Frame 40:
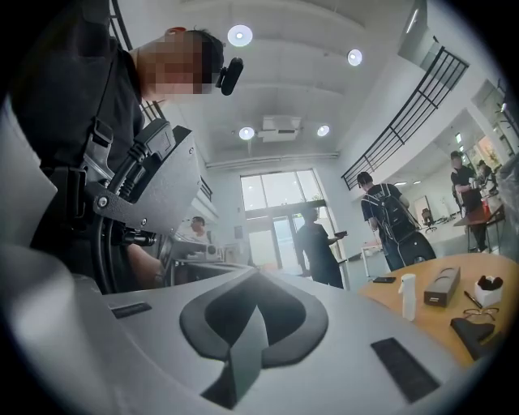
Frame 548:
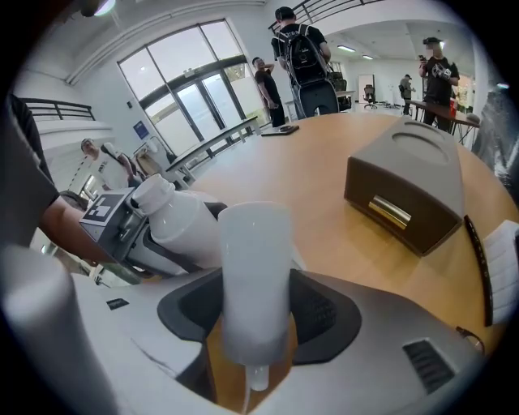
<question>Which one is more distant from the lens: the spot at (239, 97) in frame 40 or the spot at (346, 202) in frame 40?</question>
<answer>It would be the spot at (346, 202) in frame 40.</answer>
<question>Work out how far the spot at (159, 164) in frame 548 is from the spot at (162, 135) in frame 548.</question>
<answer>1.20 metres or so.</answer>
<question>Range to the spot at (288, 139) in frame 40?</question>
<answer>I'd estimate 5.77 metres.</answer>
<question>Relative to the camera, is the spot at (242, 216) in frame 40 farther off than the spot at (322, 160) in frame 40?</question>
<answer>nope</answer>
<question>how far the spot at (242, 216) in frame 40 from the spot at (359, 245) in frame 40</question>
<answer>That's roughly 6.26 metres.</answer>
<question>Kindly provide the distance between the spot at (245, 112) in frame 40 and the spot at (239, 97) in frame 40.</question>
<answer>I'd say 0.74 metres.</answer>
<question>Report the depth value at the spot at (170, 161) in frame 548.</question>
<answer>I'd say 3.53 metres.</answer>
